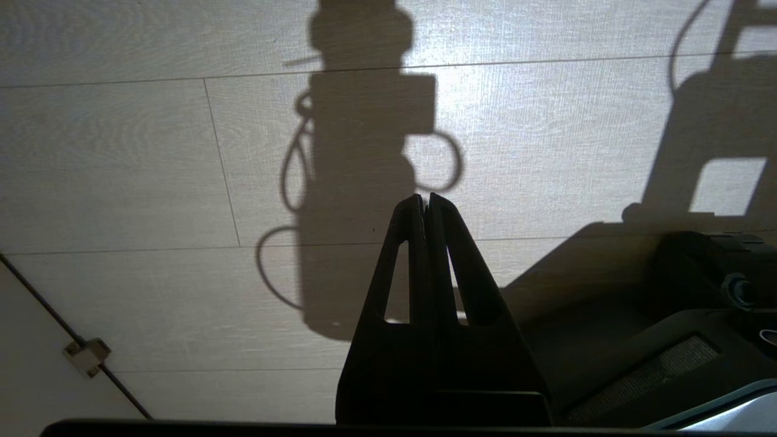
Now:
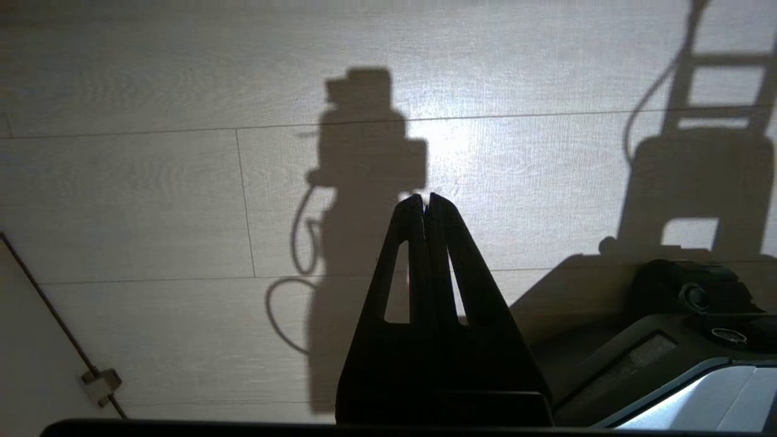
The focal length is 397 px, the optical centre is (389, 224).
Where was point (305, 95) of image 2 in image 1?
[284, 36]
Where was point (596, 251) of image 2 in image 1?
[619, 219]
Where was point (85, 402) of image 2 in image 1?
[74, 373]
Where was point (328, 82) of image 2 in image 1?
[311, 19]
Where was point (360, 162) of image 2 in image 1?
[353, 119]
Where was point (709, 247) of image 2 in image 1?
[743, 213]
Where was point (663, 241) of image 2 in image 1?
[693, 207]
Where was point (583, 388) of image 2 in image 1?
[602, 388]
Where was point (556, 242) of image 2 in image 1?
[575, 209]
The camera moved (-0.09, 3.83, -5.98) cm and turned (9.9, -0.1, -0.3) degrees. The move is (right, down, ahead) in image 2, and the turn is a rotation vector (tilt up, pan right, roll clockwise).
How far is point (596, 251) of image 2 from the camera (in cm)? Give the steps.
Match in image 1: (619, 219)
Lens distortion: small
Corrected for the turn = (619, 219) rotated by (-9.9, 0.1, 0.3) degrees = (623, 289)
Shift in y = 289 - 251 = 38 px
Pixels from centre = 289 - 224 = 65 px
Depth = (focal length * move down - pixels from centre * move ahead) / shift = (397 * 3.83 - 65 * (-5.98)) / 38 = (1520.51 - (-388.7)) / 38 = 1909.21 / 38 = 50.2 cm
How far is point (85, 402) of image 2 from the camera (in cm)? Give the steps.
Match in image 1: (74, 373)
Lens distortion: small
Corrected for the turn = (74, 373) rotated by (-9.9, 0.1, 0.3) degrees = (47, 455)
Shift in y = 455 - 402 = 53 px
Pixels from centre = 455 - 224 = 231 px
Depth = (focal length * move down - pixels from centre * move ahead) / shift = (397 * 3.83 - 231 * (-5.98)) / 53 = (1520.51 - (-1381.38)) / 53 = 2901.89 / 53 = 54.8 cm
